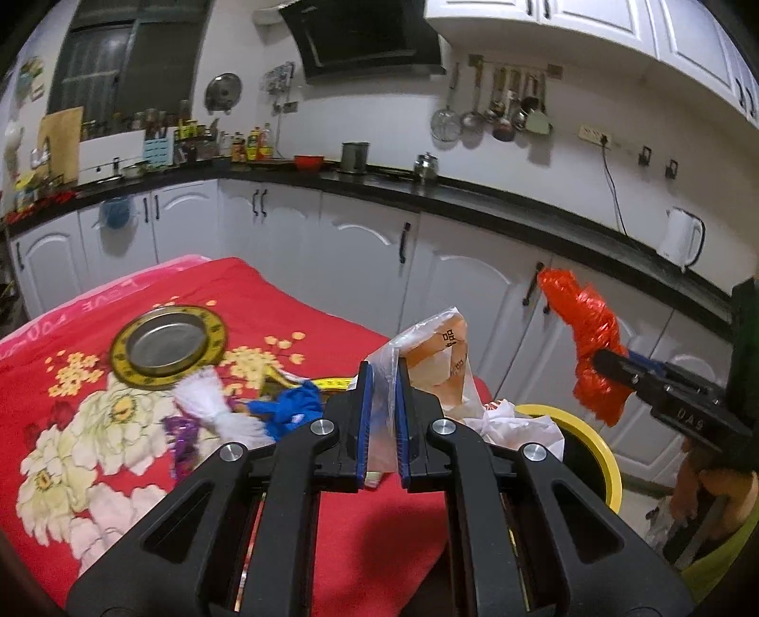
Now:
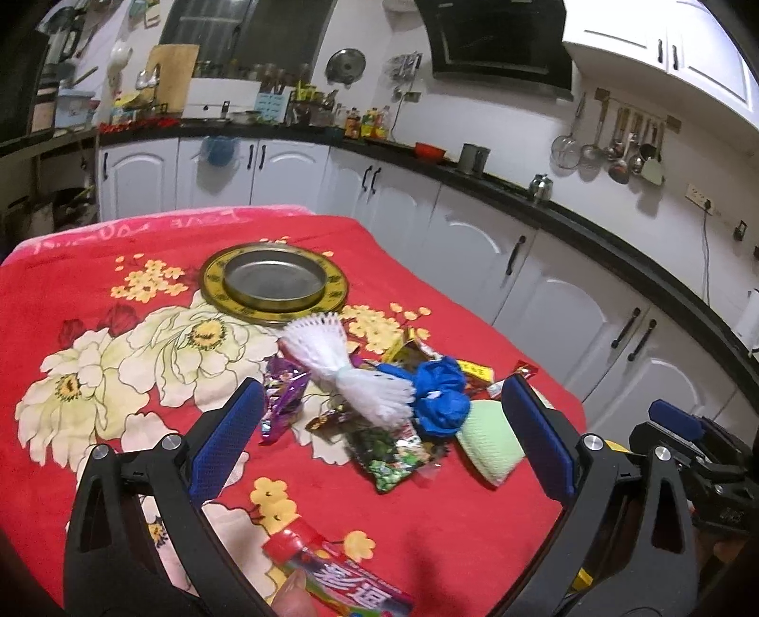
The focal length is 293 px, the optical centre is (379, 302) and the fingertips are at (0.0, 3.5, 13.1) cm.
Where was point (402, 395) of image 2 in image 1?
[253, 429]
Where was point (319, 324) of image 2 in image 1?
[199, 379]
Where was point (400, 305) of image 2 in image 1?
[274, 336]
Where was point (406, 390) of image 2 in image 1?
[255, 425]
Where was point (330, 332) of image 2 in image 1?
[209, 384]
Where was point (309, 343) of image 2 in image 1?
[193, 399]
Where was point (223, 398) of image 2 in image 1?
[144, 459]
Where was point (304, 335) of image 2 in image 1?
[189, 392]
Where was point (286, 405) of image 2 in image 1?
[180, 453]
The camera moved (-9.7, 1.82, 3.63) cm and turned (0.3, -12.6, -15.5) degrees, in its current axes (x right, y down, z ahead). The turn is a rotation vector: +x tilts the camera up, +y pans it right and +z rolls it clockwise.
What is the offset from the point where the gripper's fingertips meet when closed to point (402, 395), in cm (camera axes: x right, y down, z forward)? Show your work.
Same point in image 1: (253, 429)
Lens distortion: too large to triangulate
Estimated depth ≈ 19.5 cm
Right of the camera ≈ 1.6 cm
Down from the camera ≈ 6.5 cm
From the fingertips = (right, down, depth) - fingertips = (1.6, 6.5, 19.5) - (0.0, 3.5, 13.1) = (1.6, 3.0, 6.4) cm
Is that point where the fingertips would close? no
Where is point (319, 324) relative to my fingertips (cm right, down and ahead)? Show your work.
Same point in image 1: (199, 379)
Lens distortion: too large to triangulate
Estimated depth ≈ 27.7 cm
Right of the camera = (x - centre x) · depth / focal length = (319 - 379) · 27.7 / 293 = -5.7 cm
Down from the camera = (y - centre y) · depth / focal length = (324 - 302) · 27.7 / 293 = 2.1 cm
From the fingertips = (right, down, depth) - fingertips = (-5.7, 2.1, 27.7) - (0.0, 3.5, 13.1) = (-5.7, -1.4, 14.6) cm
Is that point where the fingertips would close? no
